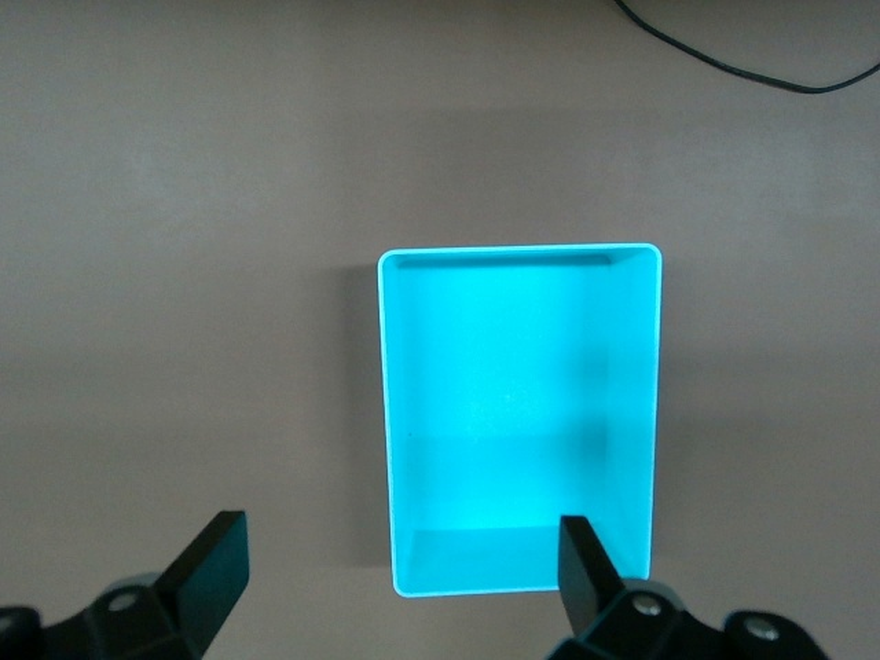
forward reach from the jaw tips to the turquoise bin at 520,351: 38.8 cm
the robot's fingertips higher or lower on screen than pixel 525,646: higher
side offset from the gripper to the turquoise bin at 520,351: right: 9.4 cm
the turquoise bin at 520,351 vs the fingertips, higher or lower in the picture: higher
